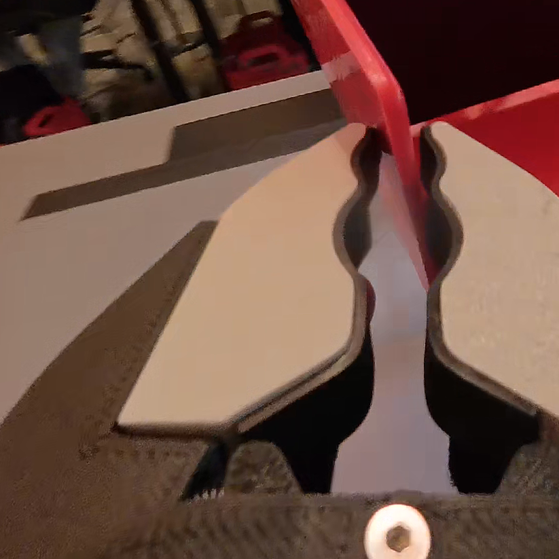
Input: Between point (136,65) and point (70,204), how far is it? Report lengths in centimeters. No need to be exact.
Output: 231 cm.
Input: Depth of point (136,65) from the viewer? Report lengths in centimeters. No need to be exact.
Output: 269 cm.
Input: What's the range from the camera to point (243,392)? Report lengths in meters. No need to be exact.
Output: 0.07 m.
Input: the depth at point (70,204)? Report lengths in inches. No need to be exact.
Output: 25 in.
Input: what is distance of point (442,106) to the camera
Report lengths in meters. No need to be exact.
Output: 0.21 m.
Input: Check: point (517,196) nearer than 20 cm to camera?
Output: Yes.
